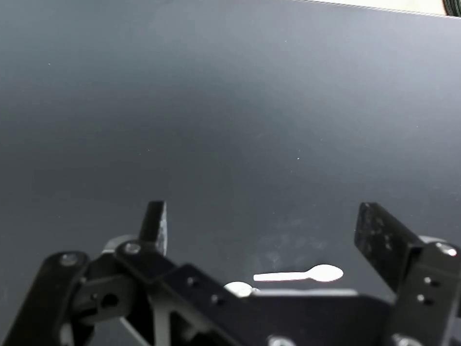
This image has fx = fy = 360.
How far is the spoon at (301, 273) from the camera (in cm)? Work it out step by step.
True size ≈ 13.1 cm
Opposite edges: (266, 273), (342, 273)
Apparent size = 342 - 266 = 76 px
Depth = focal length · true size / apparent size = 360 · 13.1 / 76 = 62.1 cm
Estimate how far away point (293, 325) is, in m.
0.082
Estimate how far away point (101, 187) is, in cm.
55.2
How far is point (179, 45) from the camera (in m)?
0.478
